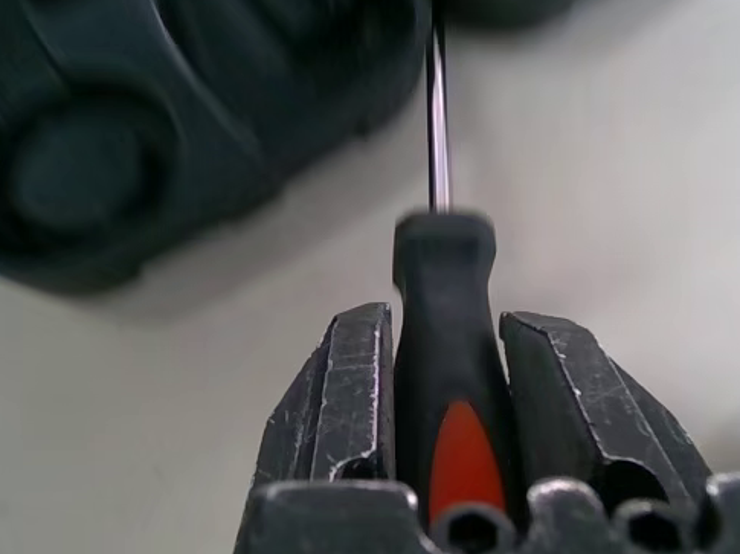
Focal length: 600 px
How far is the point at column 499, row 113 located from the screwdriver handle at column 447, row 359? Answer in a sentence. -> The segment joining the point at column 499, row 113 and the screwdriver handle at column 447, row 359 has a length of 0.074 metres.
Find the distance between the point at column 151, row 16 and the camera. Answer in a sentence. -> The distance from the camera to the point at column 151, row 16 is 0.158 metres.
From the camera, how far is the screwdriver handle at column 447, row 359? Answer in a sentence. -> The distance from the camera to the screwdriver handle at column 447, row 359 is 0.097 metres.
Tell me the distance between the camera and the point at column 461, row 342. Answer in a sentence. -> By my estimate, the point at column 461, row 342 is 0.100 metres from the camera.
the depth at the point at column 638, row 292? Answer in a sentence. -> The depth at the point at column 638, row 292 is 0.128 metres.
